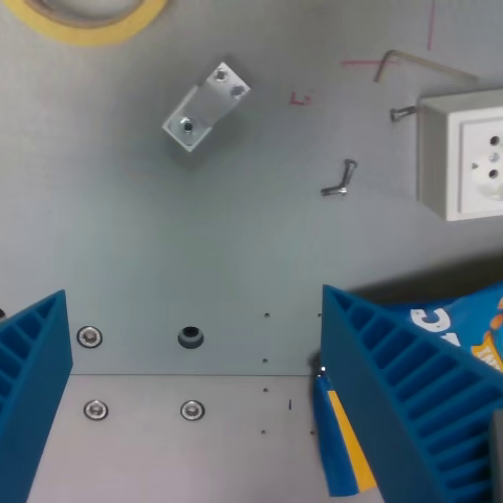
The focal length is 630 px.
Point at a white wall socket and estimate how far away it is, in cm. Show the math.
Position in the image: (475, 152)
Opposite edges: (469, 92), (469, 219)
Apparent span = 219 - 92 = 127 px
True span ≈ 7.4 cm
Depth = focal length * true span / apparent span = 630 * 7.4 / 127 = 36.7 cm
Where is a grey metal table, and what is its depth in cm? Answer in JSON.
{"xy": [166, 241], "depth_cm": 41.3}
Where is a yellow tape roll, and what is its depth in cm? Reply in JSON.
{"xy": [87, 19], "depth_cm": 35.4}
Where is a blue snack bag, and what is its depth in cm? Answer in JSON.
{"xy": [471, 335], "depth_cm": 39.2}
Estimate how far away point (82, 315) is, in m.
0.433
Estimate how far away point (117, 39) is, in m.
0.319
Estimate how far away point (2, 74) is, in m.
0.373
